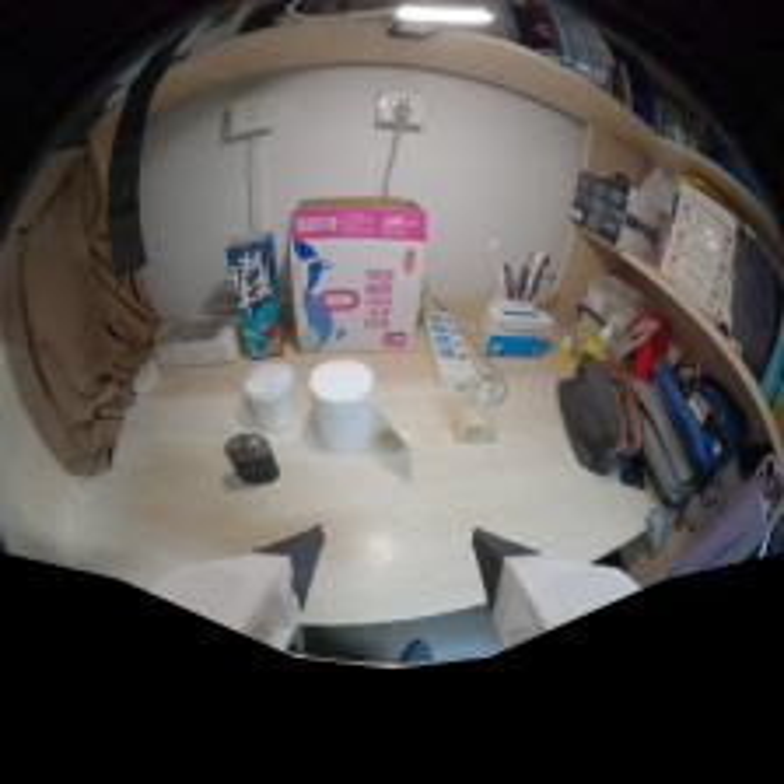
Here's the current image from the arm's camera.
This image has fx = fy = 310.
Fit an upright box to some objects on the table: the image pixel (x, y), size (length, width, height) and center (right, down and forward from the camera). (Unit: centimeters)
black container: [253, 460], [5.7, 2.3, 8.1], [-17.2, 9.0, 35.0] cm
white paper roll: [344, 400], [12.6, 7.2, 10.6], [-4.1, 2.6, 41.1] cm
white cotton swab container: [271, 397], [6.9, 6.7, 7.8], [-17.3, 1.2, 43.2] cm
clear glass bottle: [474, 421], [6.2, 4.1, 10.5], [12.5, 2.9, 42.5] cm

